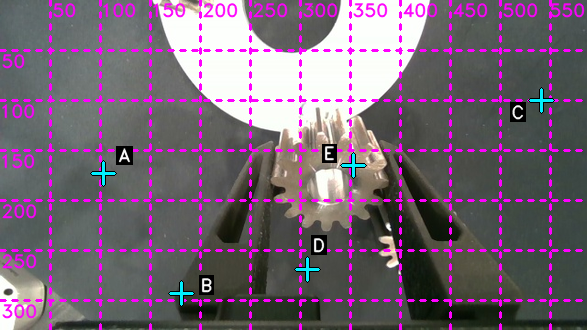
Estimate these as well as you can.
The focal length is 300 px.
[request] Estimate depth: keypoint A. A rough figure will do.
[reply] About 8 inches.
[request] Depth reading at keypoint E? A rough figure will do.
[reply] About 4 inches.
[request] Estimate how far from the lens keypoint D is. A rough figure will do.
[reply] About 8 inches.
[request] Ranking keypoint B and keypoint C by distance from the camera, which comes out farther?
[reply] Keypoint C.
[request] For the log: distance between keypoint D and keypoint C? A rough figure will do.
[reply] About 7 inches.
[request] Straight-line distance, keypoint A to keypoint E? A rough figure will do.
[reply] About 7 inches.
